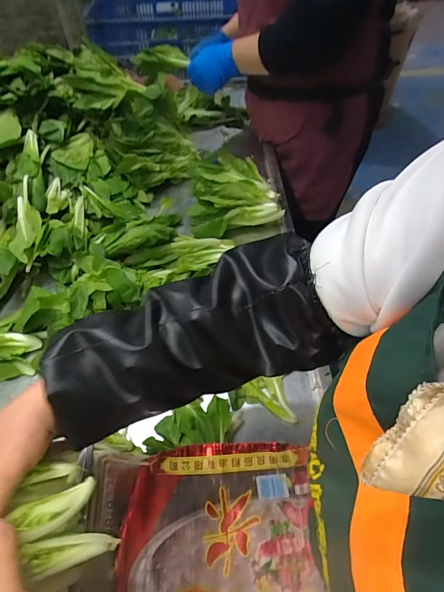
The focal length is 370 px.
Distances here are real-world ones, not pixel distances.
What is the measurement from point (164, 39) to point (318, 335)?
148.9cm

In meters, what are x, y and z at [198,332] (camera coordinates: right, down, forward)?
(-0.019, 0.030, 0.308)

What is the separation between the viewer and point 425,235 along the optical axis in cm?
22.3

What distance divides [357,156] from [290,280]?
0.896m

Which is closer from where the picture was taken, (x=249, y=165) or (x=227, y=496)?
(x=227, y=496)

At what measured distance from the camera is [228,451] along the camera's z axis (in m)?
0.480

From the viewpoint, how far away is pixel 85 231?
2.367 ft

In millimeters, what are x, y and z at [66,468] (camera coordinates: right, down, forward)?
(-138, 153, 328)

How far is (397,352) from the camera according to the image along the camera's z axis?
22.1cm

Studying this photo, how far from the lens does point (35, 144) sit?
28.41 inches

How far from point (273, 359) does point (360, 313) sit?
0.266 feet

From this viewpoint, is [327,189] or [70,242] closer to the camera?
[70,242]

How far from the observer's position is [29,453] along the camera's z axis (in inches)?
11.70

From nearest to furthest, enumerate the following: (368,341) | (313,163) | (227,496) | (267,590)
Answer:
1. (368,341)
2. (267,590)
3. (227,496)
4. (313,163)

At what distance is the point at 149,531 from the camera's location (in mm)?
414

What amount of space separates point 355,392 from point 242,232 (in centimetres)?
57.3

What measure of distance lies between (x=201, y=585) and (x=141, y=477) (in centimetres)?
13.0

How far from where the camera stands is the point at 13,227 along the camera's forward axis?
69.0 cm

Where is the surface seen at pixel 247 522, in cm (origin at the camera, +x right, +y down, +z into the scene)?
(3.0, 27.1, 44.3)

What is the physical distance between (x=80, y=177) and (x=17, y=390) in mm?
440

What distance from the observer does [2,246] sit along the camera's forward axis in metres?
0.653

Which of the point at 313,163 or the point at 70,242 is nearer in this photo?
the point at 70,242

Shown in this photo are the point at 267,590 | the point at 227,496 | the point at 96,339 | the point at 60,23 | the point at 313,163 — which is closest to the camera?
the point at 96,339
